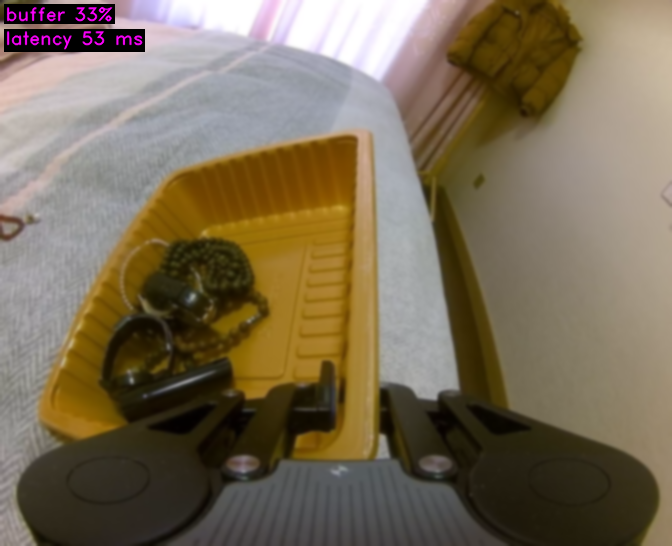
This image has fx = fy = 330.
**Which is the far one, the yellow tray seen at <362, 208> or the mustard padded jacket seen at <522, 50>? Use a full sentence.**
Of the yellow tray seen at <362, 208> and the mustard padded jacket seen at <522, 50>, the more distant from the viewpoint is the mustard padded jacket.

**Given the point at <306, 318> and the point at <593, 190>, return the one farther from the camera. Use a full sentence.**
Of the point at <306, 318> and the point at <593, 190>, the more distant from the viewpoint is the point at <593, 190>.

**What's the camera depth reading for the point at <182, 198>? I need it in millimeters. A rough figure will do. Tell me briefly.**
The point at <182, 198> sits 295 mm from the camera.

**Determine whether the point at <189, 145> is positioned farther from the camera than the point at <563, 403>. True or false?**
false

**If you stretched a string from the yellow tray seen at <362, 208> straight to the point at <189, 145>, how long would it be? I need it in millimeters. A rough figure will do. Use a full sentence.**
Going straight from the yellow tray seen at <362, 208> to the point at <189, 145> covers 350 mm.

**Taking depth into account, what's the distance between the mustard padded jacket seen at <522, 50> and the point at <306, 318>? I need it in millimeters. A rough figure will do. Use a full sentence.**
The segment joining the mustard padded jacket seen at <522, 50> and the point at <306, 318> has a length of 1732 mm.

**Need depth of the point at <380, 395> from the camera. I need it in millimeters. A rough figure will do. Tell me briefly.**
The camera depth at the point at <380, 395> is 97 mm.

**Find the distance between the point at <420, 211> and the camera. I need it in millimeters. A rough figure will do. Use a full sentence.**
The z-distance from the camera to the point at <420, 211> is 514 mm.

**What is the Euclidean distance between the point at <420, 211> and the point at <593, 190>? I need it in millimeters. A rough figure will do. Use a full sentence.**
The segment joining the point at <420, 211> and the point at <593, 190> has a length of 966 mm.

